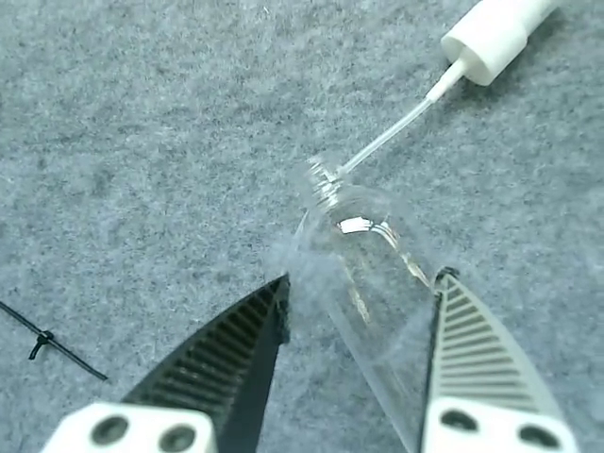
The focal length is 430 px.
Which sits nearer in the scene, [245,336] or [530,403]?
[530,403]

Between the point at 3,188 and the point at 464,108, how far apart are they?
0.200 meters

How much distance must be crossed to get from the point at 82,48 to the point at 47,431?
0.555ft

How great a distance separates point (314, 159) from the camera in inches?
6.56

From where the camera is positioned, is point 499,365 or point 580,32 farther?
point 580,32

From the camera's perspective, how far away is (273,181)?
170 mm

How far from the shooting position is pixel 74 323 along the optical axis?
0.610 feet

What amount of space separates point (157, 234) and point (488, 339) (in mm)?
133

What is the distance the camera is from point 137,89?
0.593 ft

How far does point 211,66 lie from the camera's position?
175 millimetres

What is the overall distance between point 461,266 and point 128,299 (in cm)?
13.5

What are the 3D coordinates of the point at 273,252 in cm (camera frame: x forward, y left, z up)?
(16.9, 1.1, -1.0)

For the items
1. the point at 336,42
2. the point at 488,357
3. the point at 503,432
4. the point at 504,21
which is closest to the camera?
the point at 503,432

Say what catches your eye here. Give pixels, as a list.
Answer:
- thin black cable tie [47, 341]

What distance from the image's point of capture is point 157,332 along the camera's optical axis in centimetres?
17.9

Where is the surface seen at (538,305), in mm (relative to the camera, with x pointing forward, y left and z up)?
(152, -84, -28)

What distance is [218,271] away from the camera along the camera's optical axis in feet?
0.570

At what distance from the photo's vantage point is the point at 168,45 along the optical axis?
17.8 cm
